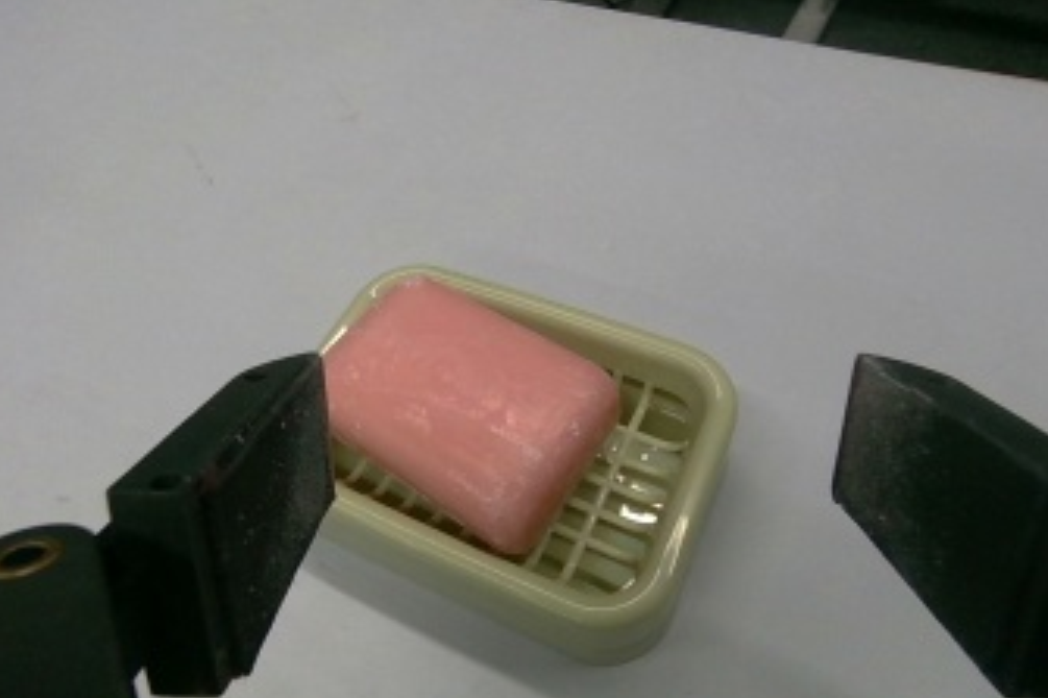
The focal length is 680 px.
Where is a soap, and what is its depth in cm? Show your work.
Position in the image: (470, 408)
Edge pixels: (344, 326), (577, 479)
Span in the image = √((577 - 344)² + (479 - 326)²) = 279 px
Real span ≈ 7.9 cm
Distance from the camera = focal length · real span / span in the image = 680 · 7.9 / 279 = 19.3 cm
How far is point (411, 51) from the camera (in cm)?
35.1
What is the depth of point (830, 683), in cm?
17.2
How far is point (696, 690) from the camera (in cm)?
17.4
